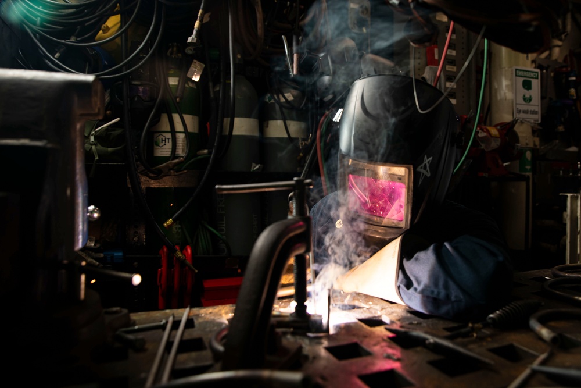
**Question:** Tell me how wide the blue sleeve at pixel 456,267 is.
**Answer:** 20.7 cm

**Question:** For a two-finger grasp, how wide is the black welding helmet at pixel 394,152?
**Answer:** 27.0 cm

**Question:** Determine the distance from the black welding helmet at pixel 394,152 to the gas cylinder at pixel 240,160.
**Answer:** 85.5 cm

